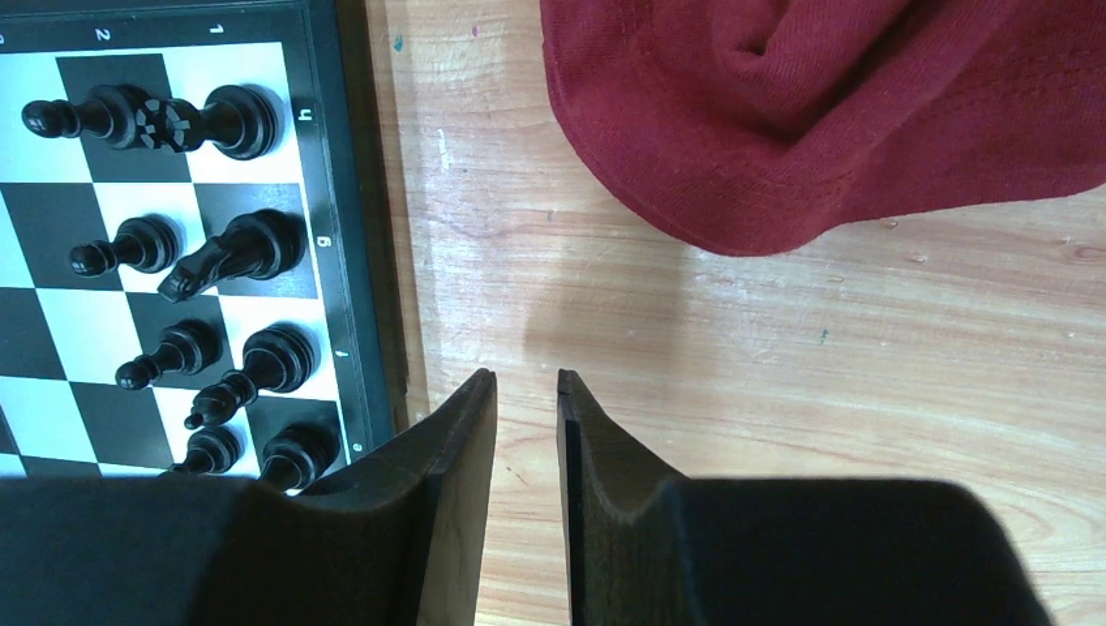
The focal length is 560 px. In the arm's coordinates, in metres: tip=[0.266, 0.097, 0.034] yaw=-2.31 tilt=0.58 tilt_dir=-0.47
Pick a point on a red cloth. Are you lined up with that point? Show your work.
Red cloth: at (835, 119)
Going straight down, the gripper lands at: (539, 356)
Offset right in the image ~ 0.058 m
Offset up in the image ~ 0.067 m
Image right, in the arm's axes = (cos(yaw), sin(yaw)) = (cos(-2.31), sin(-2.31)) = (-0.674, -0.739)
Image up, in the arm's axes = (-sin(yaw), cos(yaw)) = (0.739, -0.674)
Move = offset right * image right + offset up * image up = 0.058 * (-0.674, -0.739) + 0.067 * (0.739, -0.674) = (0.010, -0.088) m
Target = tip + move = (0.266, 0.097) + (0.010, -0.088) = (0.276, 0.009) m
Distance to move = sqrt(0.010**2 + (-0.088)**2) = 0.089 m
Lined up (within 0.02 m)? 0.089 >= 0.02, so no
